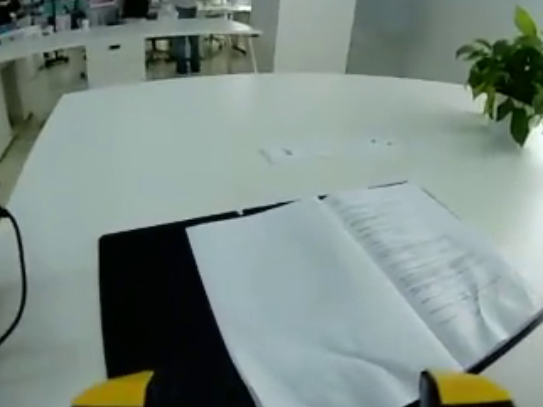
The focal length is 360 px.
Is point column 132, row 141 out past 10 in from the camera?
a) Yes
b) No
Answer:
a)
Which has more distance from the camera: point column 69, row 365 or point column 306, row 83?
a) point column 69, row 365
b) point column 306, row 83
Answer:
b)
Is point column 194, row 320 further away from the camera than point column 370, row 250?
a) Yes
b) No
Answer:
b)
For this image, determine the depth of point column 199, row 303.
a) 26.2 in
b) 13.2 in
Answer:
b)
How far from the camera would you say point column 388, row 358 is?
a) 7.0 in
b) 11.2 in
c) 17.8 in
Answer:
b)
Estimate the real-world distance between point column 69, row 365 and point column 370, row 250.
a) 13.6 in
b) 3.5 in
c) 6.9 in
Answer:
a)
